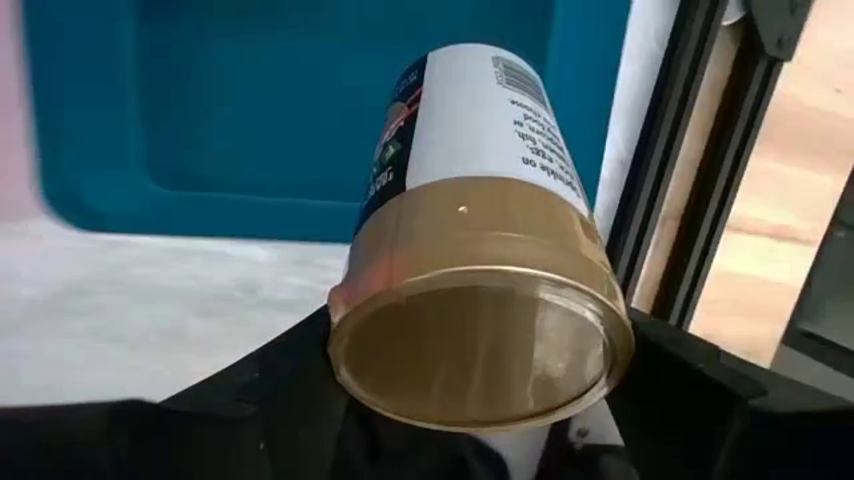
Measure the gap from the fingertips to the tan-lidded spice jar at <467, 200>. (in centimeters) 3.4 centimeters
